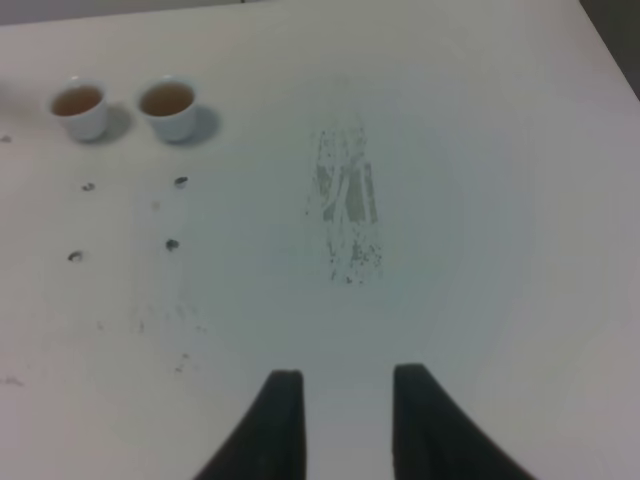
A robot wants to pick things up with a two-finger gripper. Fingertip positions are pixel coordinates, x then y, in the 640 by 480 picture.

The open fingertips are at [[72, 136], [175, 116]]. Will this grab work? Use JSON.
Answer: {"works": false, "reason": "finger_hits_object"}

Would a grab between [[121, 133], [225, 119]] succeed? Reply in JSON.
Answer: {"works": true}

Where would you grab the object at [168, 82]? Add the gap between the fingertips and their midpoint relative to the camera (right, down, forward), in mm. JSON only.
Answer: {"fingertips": [[130, 133], [216, 112]], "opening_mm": 76, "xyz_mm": [-126, -106, 530]}

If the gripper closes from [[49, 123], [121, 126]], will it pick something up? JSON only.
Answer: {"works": true}

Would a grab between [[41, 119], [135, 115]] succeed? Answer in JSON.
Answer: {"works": true}

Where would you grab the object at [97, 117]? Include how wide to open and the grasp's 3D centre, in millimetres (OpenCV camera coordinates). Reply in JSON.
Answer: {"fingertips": [[42, 136], [127, 108]], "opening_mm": 76, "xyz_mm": [-204, -107, 535]}

